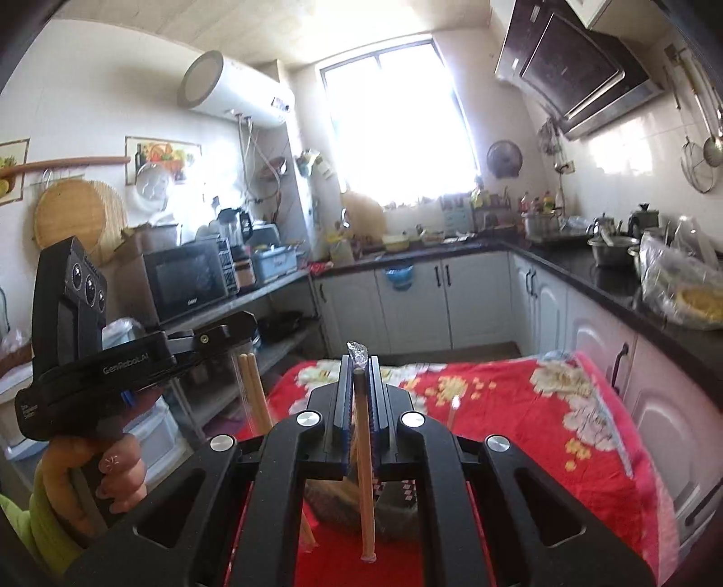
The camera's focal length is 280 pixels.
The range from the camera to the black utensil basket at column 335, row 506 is 26.2 centimeters.
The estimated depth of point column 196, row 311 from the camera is 96.3 centimeters.
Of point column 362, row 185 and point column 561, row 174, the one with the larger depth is point column 362, row 185.
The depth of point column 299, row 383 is 67.9 centimeters.
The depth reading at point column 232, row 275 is 118.4 centimeters.
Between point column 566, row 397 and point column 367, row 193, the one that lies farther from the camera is point column 367, row 193.
